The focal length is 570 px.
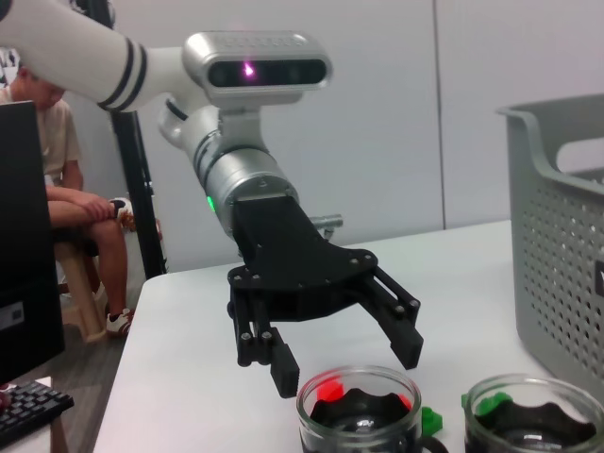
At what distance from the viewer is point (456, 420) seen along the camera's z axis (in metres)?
0.400

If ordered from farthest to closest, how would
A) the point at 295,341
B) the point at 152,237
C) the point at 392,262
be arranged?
the point at 152,237
the point at 392,262
the point at 295,341

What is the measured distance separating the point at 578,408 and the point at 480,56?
52.9 cm

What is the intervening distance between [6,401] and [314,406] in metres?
0.638

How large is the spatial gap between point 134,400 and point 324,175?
40.7cm

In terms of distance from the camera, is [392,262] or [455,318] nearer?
[455,318]

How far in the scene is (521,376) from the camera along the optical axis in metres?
0.365

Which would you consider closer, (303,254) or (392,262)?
(303,254)

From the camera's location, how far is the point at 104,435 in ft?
1.408

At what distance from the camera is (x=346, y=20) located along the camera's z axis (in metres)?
0.722

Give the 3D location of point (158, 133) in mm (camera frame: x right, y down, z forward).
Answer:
(-194, -124, 746)

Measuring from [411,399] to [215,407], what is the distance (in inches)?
6.48

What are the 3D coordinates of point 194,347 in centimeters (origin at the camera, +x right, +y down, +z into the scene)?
(-10.8, 11.4, 54.7)

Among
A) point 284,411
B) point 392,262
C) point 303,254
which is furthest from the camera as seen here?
point 392,262

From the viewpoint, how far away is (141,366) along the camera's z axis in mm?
526

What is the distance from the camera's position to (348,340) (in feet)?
1.729

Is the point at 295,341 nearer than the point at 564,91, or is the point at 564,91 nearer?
the point at 295,341

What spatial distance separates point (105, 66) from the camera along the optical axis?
0.442 m

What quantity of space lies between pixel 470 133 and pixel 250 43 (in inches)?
17.62

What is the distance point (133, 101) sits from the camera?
0.470 m

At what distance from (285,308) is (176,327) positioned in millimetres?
281

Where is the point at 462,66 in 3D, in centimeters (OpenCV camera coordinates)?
(20.3, -21.2, 75.3)

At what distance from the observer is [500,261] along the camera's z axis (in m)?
0.669
